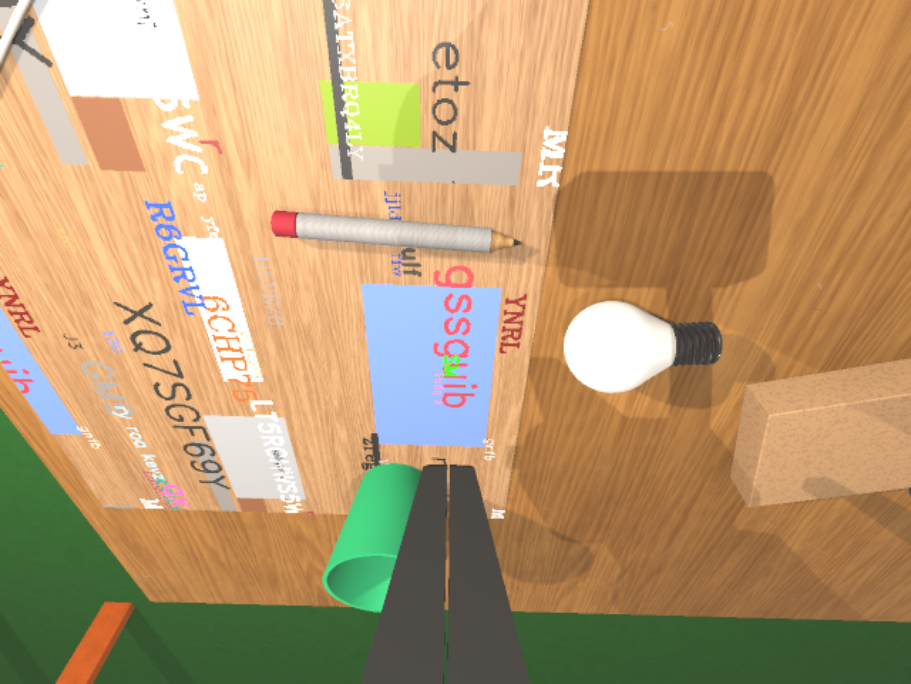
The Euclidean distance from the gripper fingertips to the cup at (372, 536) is 220 millimeters.
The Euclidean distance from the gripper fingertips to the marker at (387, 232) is 157 millimeters.
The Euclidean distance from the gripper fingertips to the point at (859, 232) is 281 millimeters.
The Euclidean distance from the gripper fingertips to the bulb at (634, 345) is 158 millimeters.
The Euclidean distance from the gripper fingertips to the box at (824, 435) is 312 millimeters.
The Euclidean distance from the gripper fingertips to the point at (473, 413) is 219 millimeters.
